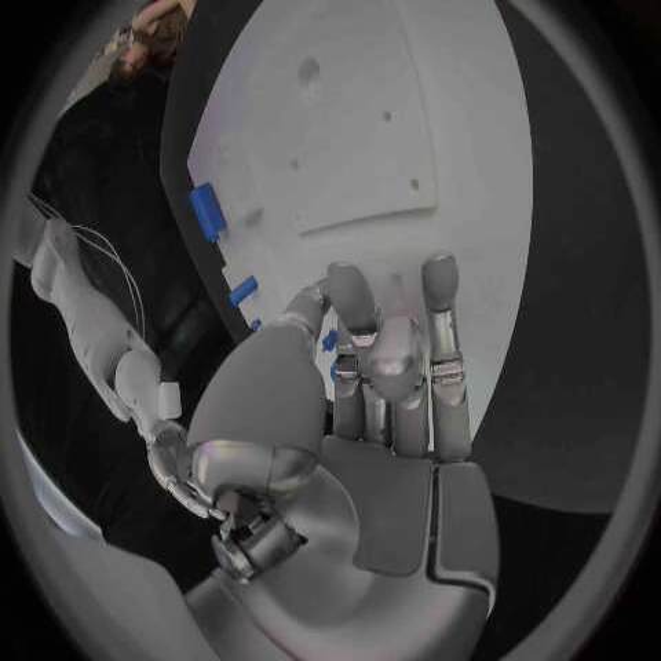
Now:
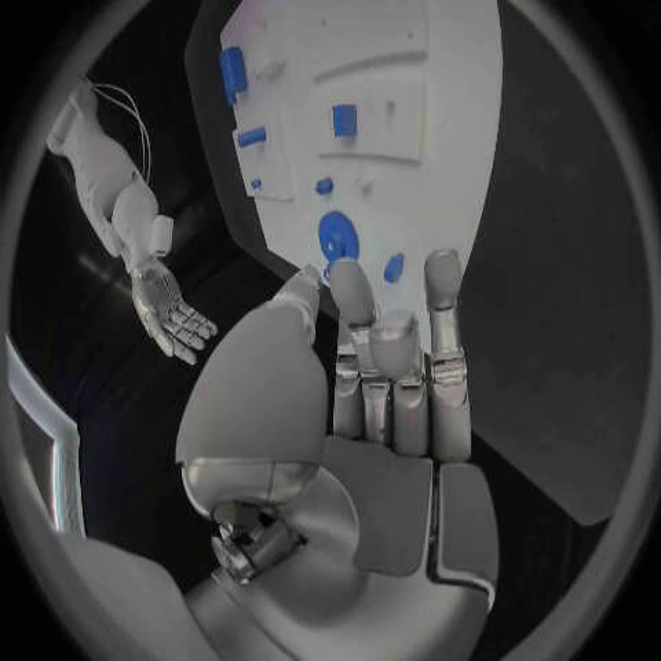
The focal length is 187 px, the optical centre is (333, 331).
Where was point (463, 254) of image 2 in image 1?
[484, 396]
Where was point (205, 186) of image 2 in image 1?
[204, 291]
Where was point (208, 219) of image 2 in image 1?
[212, 322]
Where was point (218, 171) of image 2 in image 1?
[214, 292]
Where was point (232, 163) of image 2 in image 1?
[227, 290]
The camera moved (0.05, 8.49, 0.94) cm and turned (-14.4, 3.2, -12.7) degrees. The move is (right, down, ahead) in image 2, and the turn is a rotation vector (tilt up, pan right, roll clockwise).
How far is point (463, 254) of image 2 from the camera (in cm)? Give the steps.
Match in image 1: (484, 396)
Lens distortion: too large to triangulate
Estimated depth ≈ 12.4 cm
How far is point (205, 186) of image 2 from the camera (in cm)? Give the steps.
Match in image 1: (204, 291)
Lens distortion: too large to triangulate
Estimated depth ≈ 78.6 cm
